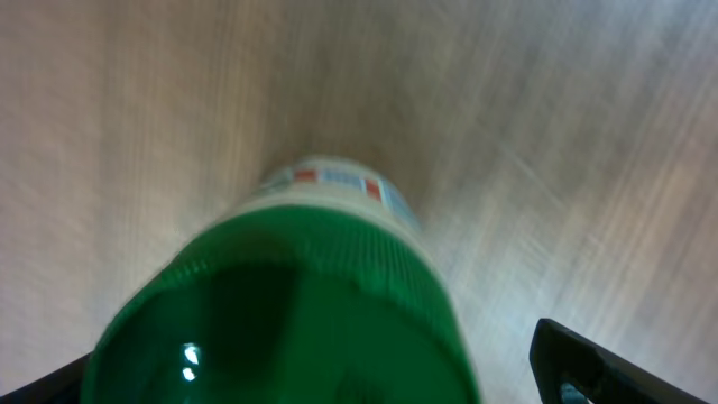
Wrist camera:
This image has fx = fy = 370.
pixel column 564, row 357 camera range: 7.9cm
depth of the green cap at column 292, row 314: 5.5cm
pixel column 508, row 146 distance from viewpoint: 12.9cm
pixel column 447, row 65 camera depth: 12.2cm
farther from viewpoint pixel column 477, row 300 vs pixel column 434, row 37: pixel column 477, row 300
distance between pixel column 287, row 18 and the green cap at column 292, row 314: 10.3cm
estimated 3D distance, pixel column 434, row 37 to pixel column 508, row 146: 4.6cm
